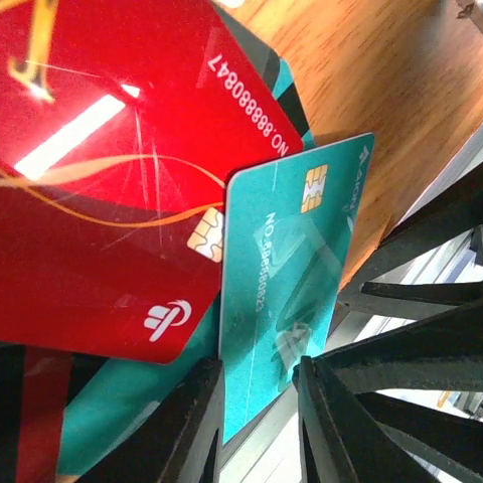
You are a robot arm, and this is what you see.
If the red credit card at (99, 120) drifted to the left in the image, would it gain clearance from the blue VIP card at (292, 206)?
Yes.
If a tool sweeps the red credit card at (99, 120) rightward in the camera image, does the red credit card at (99, 120) get closer to the blue VIP card at (292, 206)?
Yes.
